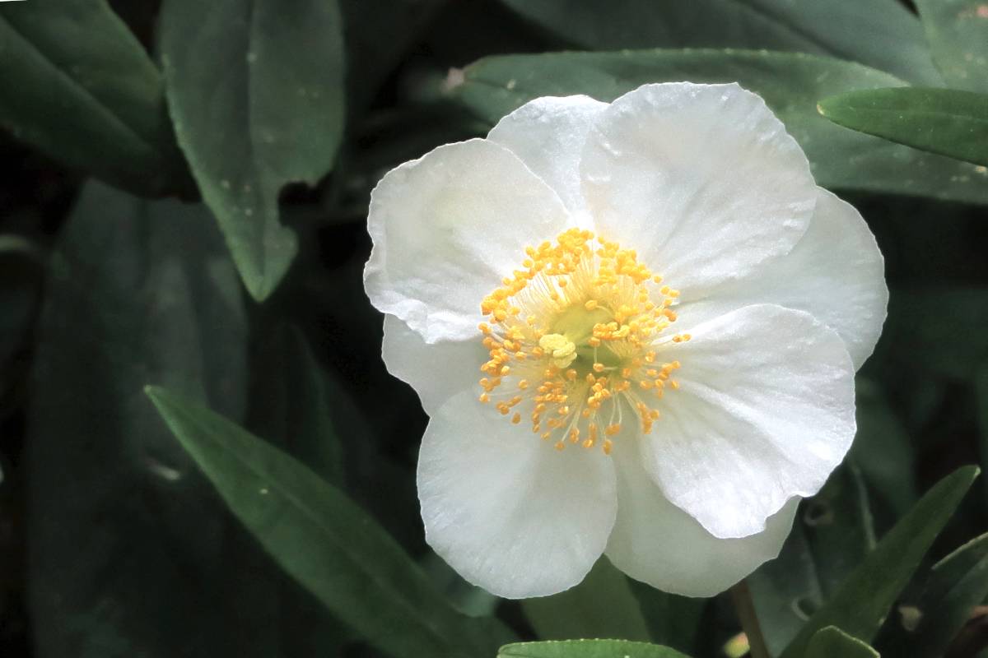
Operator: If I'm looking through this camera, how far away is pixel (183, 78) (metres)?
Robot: Around 0.218m.
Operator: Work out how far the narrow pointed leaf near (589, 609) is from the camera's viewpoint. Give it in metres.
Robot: Around 0.205m.
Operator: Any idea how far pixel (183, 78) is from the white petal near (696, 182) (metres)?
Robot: Around 0.074m.
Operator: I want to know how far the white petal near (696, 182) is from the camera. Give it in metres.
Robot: Around 0.185m.
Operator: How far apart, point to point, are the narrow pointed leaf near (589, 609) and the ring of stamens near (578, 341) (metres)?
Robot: Around 0.035m.
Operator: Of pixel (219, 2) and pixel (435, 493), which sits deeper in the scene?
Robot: Pixel (219, 2).
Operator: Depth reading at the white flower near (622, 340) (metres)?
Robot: Around 0.192m.
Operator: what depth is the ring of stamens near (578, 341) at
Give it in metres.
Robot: Around 0.195m.
